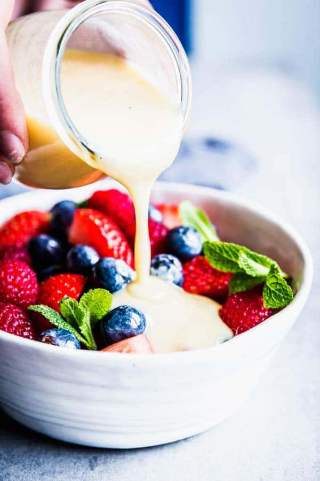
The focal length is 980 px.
The camera is separated from the sliced strawberry at (100, 235) by 38.4 cm.
The 3D distance between the mint sprig at (250, 272) and the blueberry at (121, 324) comes to 5.7 cm.
Lengthwise, the blueberry at (121, 324) comes in at around 1.6 cm.
The image puts the blueberry at (121, 324) at a depth of 33.1 cm.
